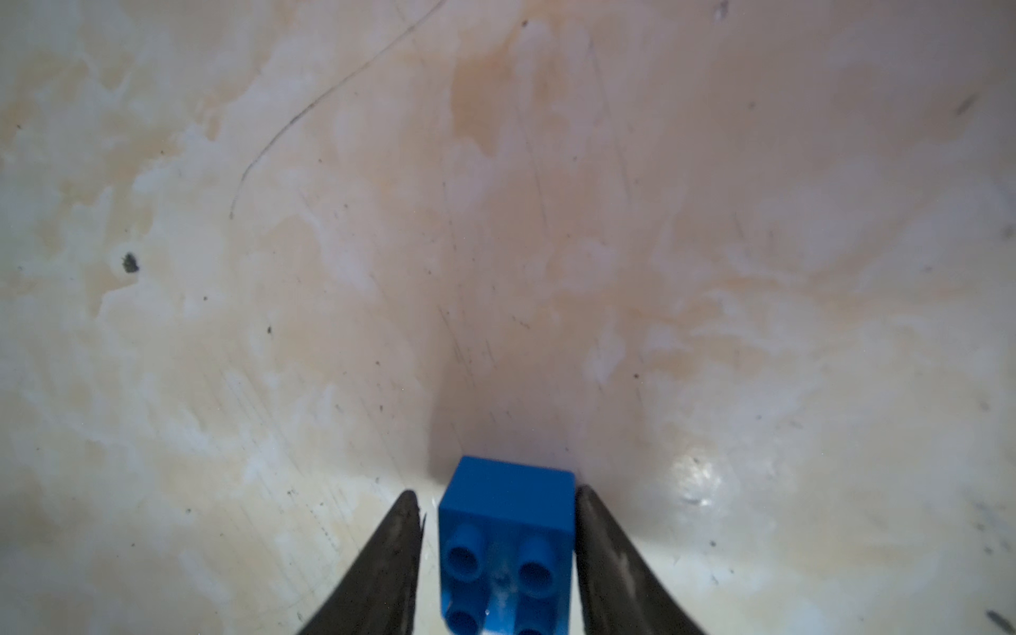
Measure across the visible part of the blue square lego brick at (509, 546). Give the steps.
Physical size ≈ 3.0 cm
Endpoints: (440, 545), (573, 547)
Size in the image = √((573 − 440)² + (547 − 545)²) = 133 px
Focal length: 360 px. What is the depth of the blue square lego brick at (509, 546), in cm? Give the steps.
Distance = focal length × physical size ÷ size in the image = 360 × 3.0 ÷ 133 = 8.1 cm
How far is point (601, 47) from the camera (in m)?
0.077
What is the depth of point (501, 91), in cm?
8.3
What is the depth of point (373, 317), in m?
0.102
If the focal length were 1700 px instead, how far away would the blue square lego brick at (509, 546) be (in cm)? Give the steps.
Distance = focal length × physical size ÷ size in the image = 1700 × 3.0 ÷ 133 = 38.3 cm
